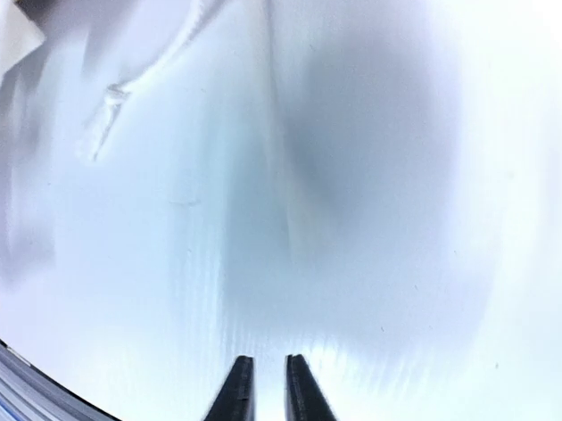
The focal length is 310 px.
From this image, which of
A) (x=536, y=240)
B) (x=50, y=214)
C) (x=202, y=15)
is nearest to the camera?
(x=536, y=240)

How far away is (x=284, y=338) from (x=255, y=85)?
3.96 inches

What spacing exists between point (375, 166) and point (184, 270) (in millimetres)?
87

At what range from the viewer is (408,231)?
10.3cm

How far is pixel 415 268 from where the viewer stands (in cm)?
10.4

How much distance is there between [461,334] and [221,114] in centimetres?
13.0

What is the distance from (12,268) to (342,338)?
22.3 centimetres

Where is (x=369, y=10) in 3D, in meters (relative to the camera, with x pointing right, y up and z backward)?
(0.035, 0.077, -0.098)

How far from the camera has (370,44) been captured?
99 mm

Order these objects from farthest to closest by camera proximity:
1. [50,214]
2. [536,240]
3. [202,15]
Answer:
[50,214] > [202,15] > [536,240]

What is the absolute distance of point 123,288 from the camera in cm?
13.3

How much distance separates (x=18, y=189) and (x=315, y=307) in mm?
196

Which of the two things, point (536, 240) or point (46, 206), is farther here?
point (46, 206)

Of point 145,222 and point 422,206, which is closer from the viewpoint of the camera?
point 422,206

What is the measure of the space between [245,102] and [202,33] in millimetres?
39

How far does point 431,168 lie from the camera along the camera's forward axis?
0.099m

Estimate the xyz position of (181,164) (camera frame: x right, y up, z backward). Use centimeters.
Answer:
(-4.0, 1.9, -12.0)

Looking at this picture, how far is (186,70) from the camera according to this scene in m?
0.116

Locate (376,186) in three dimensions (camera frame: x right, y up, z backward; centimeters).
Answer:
(3.4, 0.8, -10.4)

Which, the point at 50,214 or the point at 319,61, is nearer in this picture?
the point at 319,61

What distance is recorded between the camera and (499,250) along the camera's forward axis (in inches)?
3.77

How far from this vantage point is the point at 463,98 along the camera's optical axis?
0.094 meters

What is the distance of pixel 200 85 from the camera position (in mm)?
115
